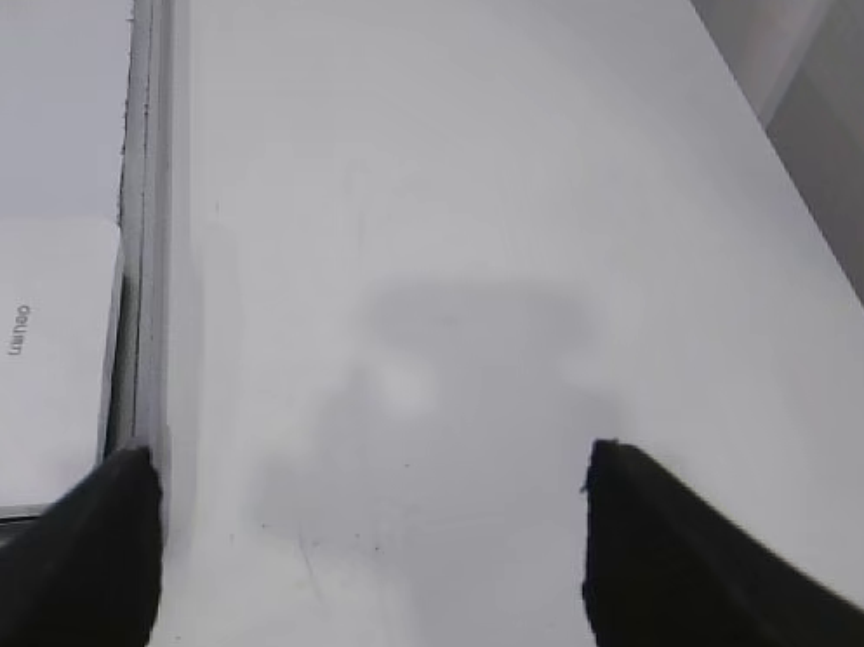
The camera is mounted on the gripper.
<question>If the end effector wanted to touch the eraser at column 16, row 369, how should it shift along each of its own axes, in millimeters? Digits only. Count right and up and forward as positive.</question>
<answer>-125, -70, 178</answer>
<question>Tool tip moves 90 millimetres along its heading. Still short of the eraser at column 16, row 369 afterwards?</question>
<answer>Yes</answer>
